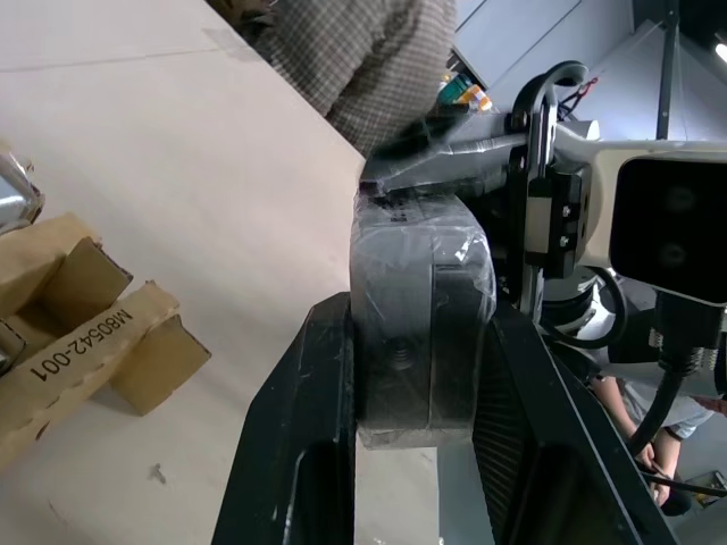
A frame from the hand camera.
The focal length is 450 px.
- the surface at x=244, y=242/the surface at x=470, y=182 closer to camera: the surface at x=470, y=182
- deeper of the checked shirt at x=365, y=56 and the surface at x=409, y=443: the checked shirt at x=365, y=56
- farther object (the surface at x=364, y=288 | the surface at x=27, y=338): the surface at x=27, y=338
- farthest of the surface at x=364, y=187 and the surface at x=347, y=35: the surface at x=347, y=35
